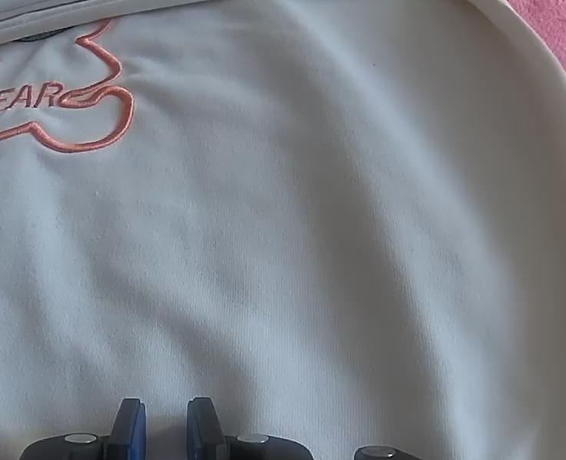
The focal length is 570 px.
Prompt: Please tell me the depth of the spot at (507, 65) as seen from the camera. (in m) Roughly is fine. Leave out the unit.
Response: 0.24

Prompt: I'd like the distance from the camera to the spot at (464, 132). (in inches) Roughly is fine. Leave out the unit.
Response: 9

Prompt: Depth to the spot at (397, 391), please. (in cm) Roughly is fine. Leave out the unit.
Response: 16

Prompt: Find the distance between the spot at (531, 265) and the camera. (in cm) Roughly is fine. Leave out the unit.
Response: 18

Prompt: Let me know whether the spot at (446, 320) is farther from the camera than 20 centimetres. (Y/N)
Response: N

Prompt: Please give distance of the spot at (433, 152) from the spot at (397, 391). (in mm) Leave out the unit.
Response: 97

